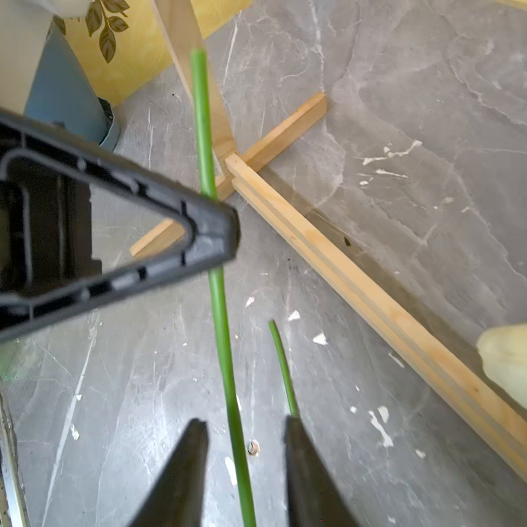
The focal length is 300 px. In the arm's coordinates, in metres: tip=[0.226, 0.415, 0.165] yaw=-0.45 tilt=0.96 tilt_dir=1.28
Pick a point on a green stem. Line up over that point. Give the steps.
Green stem: pixel (274, 330)
Going straight down, the gripper lands at: (285, 433)
Error right in the picture: about -0.004 m
Error up in the picture: about 0.075 m
Picture right, in the arm's axes = (cos(yaw), sin(yaw)) = (cos(-0.45), sin(-0.45)) = (0.900, -0.435)
Picture up, in the arm's axes = (-sin(yaw), cos(yaw)) = (0.435, 0.900)
Move = error right * picture right + error up * picture up = -0.004 * (0.900, -0.435) + 0.075 * (0.435, 0.900) = (0.029, 0.069) m
Target = tip + move = (0.226, 0.415) + (0.029, 0.069) = (0.255, 0.484) m
Distance to move = sqrt(0.029^2 + 0.069^2) = 0.075 m
Lined up before the move (within 0.02 m)? 0.075 >= 0.02, so no
